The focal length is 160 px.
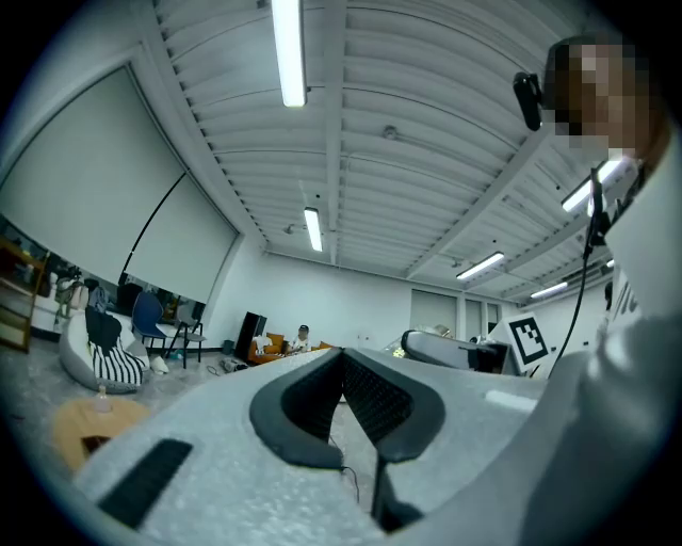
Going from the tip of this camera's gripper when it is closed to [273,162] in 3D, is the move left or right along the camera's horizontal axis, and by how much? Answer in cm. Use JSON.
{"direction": "left", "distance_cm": 96.3}

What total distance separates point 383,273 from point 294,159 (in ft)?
10.574

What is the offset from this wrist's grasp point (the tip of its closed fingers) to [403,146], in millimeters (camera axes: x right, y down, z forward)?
(641, -1341, 1306)

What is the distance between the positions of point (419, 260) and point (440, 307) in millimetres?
1774

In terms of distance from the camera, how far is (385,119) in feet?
3.951

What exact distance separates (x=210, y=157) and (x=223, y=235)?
1.560m

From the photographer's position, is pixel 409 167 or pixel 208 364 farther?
pixel 208 364

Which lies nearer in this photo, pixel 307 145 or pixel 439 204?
pixel 307 145

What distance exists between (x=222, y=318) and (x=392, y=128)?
427.2cm

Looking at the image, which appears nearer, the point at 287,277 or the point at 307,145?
the point at 307,145

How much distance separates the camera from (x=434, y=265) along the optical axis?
3.481 m

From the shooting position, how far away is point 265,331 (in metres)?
3.517

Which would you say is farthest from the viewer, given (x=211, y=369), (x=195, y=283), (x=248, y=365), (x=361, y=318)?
(x=361, y=318)

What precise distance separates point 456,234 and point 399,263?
1.765m

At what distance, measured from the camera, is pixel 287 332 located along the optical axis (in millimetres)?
3556

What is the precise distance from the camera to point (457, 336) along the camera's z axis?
3.648 m

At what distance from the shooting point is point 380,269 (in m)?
4.111

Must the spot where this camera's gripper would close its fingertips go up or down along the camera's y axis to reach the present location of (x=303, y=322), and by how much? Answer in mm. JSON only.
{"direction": "down", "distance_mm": 1288}

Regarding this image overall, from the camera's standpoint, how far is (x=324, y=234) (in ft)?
10.921

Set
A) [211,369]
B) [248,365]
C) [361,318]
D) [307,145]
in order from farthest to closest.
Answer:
[361,318] > [248,365] > [211,369] > [307,145]

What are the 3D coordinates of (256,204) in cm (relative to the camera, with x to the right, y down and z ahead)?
(-167.3, -121.4, 276.9)

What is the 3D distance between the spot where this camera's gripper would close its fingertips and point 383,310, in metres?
4.032

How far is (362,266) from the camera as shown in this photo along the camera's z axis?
4124 millimetres

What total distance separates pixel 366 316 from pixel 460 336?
9.040ft

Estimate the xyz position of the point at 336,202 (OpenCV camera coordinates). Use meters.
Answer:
(-0.096, -0.961, 2.273)

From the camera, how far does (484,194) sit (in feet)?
5.089

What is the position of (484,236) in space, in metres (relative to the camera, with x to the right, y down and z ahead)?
(2.446, -0.529, 2.209)
